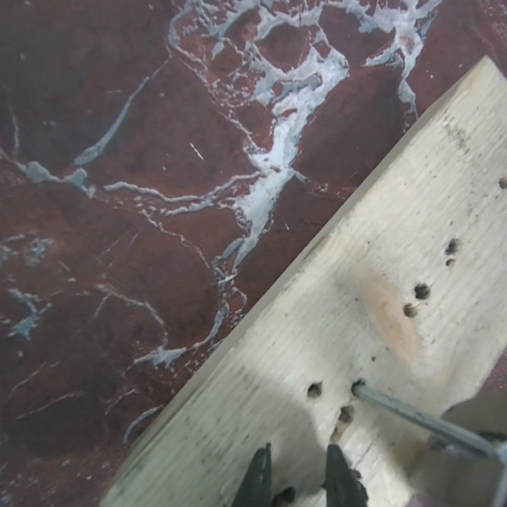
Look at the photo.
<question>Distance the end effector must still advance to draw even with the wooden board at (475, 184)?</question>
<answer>Roughly 0.06 metres.</answer>
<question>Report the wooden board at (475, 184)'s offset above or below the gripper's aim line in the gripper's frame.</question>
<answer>Move 0.06 metres up.</answer>
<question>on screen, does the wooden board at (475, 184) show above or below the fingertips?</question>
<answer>In the photo, the wooden board at (475, 184) is above the fingertips.</answer>
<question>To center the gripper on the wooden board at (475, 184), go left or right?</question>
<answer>Confirmed: right.</answer>
